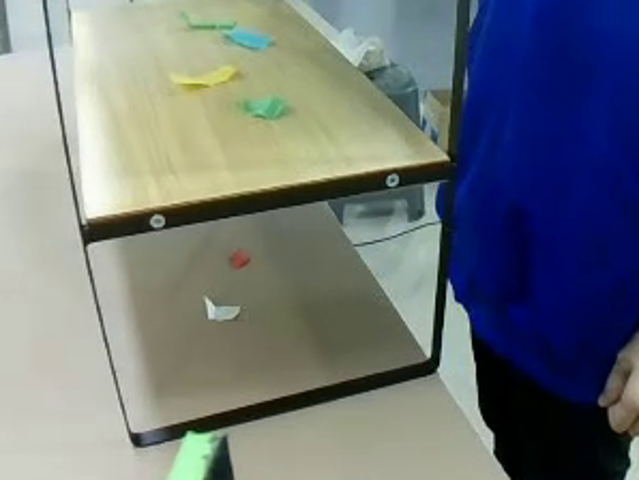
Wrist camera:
closer to camera (the surface at 618,138 vs the surface at 410,88): The surface at 618,138
the surface at 5,292 depth from viewpoint: 59.5cm
depth at the surface at 599,221: 56.9cm
measured depth of the surface at 618,187: 54.4cm
point-to-point distance the surface at 5,292–the surface at 410,88: 185.4cm
the surface at 318,408 depth estimate: 49.0cm
dist the surface at 318,408 to the surface at 618,138: 28.6cm
